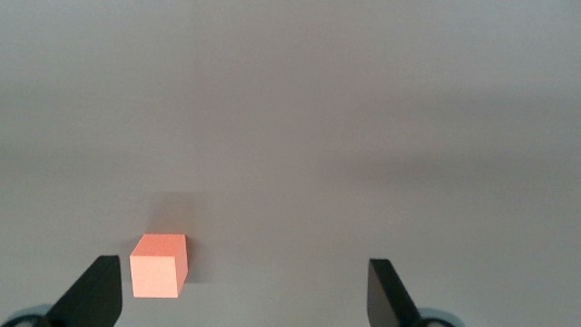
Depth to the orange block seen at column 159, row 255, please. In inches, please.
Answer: It's 21.8 inches away.
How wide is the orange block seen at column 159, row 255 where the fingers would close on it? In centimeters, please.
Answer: About 7.7 centimeters across.
